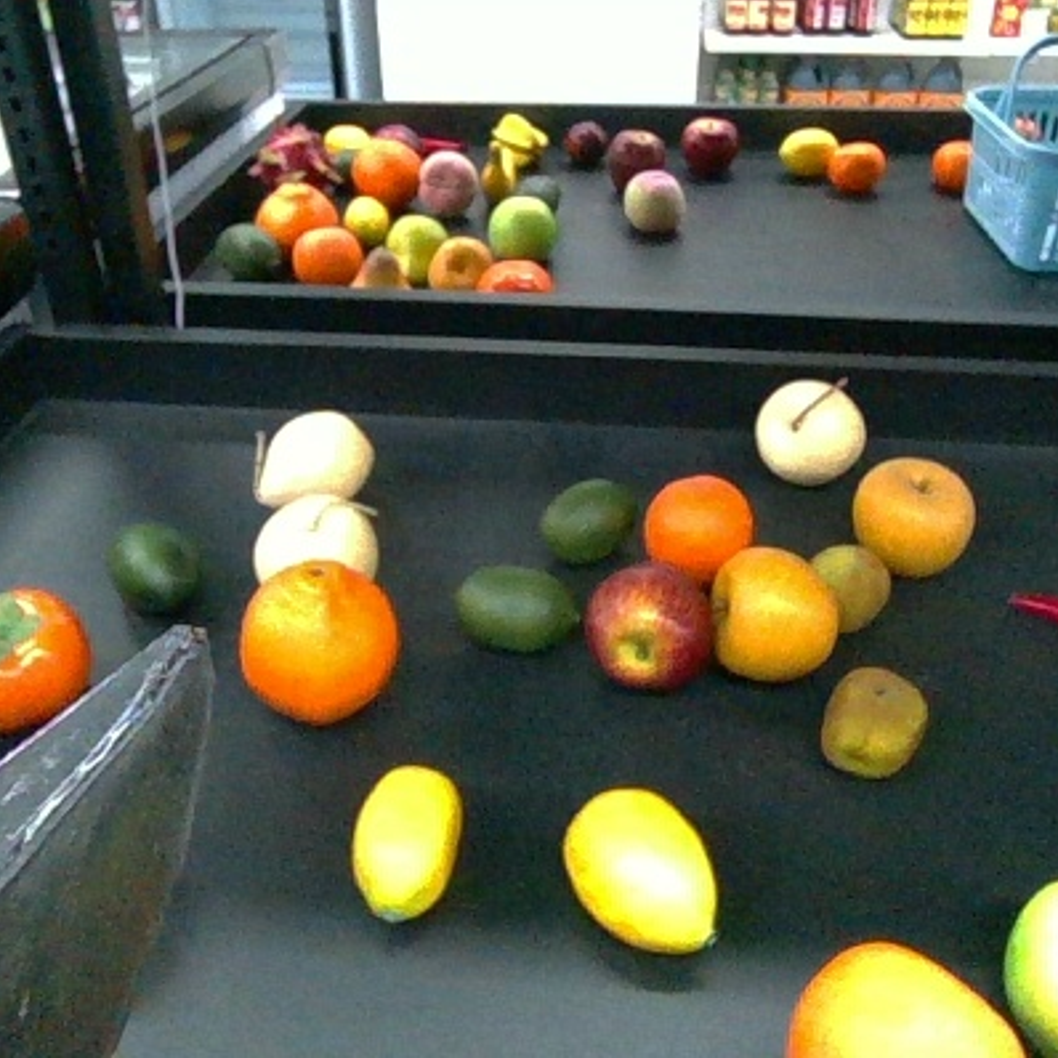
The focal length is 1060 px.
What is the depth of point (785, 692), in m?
0.692
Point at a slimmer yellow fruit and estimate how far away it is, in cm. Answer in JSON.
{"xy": [408, 838], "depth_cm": 55.0}
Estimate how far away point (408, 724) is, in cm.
67.1
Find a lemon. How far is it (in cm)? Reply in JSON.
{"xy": [641, 867], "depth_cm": 53.3}
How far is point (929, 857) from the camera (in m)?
0.585
